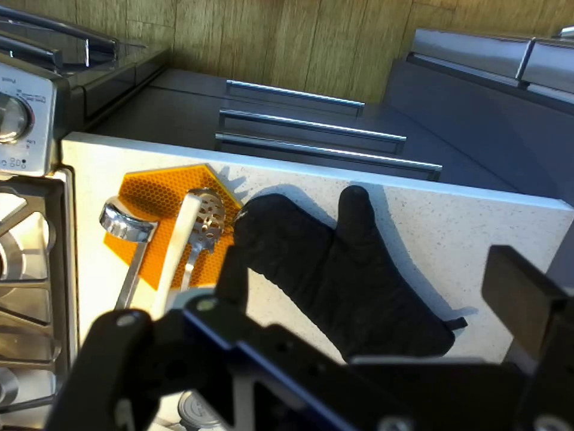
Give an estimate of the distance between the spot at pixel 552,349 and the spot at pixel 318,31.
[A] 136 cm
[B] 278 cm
A
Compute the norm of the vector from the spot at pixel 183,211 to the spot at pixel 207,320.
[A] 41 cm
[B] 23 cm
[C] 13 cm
A
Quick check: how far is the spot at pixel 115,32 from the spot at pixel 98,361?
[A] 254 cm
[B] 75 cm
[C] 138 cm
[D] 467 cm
C
